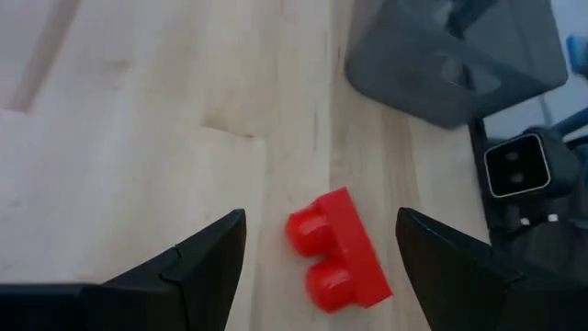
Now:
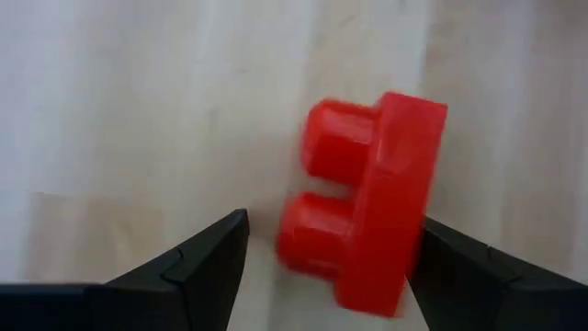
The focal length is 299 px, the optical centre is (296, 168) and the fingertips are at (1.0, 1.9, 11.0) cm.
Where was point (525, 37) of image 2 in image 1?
[380, 164]
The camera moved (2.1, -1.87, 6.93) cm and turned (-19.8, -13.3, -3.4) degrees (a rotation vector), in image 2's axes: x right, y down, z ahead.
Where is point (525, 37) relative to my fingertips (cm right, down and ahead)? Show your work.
Same point in image 1: (380, 164)
Lens distortion: small
With the camera's turn undone = (380, 164) rotated by (19.8, 13.3, 3.4) degrees = (475, 57)
Shift in x = 475 - 525 = -50 px
Pixels from centre = 475 - 296 = 179 px
Depth = (focal length * move right - pixels from centre * move ahead) / shift = (299 * 2.1 - 179 * 6.93) / (-50) = (627.9 - 1240.47) / (-50) = -612.57 / (-50) = 12.3 cm
Right of the camera: about 9.6 cm
Down from the camera: about -5.4 cm
Offset = (right, down, depth) - fingertips = (9.6, -5.4, 12.3) - (1.0, 1.9, 11.0) = (8.6, -7.3, 1.3) cm
Would closing now pinch that exact spot? no
